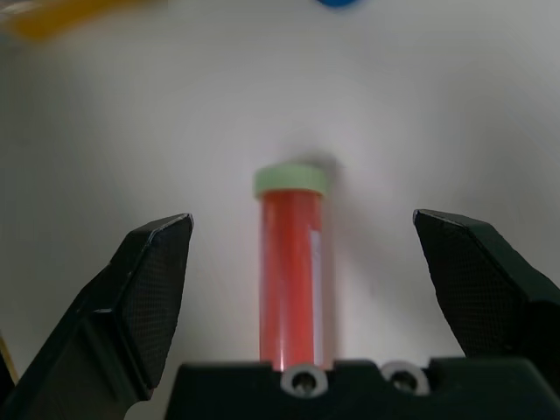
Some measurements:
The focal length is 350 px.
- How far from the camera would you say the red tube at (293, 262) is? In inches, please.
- I'd say 6 in.
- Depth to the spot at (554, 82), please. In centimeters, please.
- About 17 cm.
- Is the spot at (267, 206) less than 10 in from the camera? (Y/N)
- Y
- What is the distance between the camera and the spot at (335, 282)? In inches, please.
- Close to 6 in.
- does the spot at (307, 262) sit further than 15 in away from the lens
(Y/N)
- N
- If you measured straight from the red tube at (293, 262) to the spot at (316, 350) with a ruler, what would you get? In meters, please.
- The distance is about 0.04 m.
